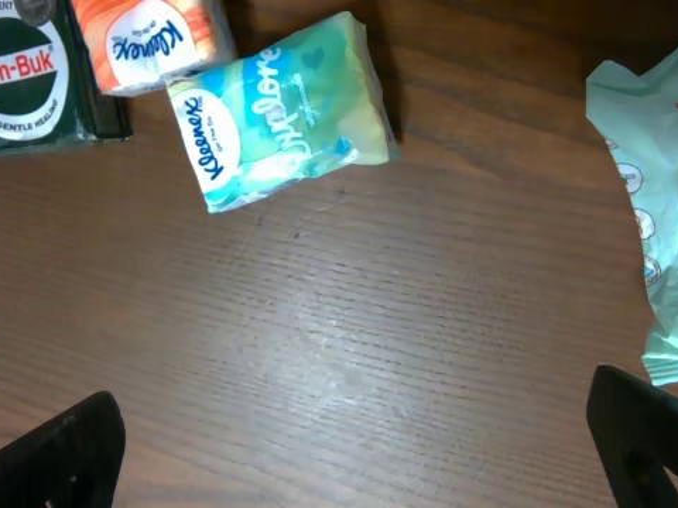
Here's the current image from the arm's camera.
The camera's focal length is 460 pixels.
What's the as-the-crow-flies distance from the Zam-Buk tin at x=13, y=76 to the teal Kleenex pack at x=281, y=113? 4 inches.
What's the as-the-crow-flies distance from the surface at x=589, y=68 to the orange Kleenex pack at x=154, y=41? 6 inches.
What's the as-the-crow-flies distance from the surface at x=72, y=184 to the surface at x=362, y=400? 7 inches.
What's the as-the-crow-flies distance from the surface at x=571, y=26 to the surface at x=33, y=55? 8 inches.
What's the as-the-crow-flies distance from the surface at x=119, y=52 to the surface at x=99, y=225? 3 inches.
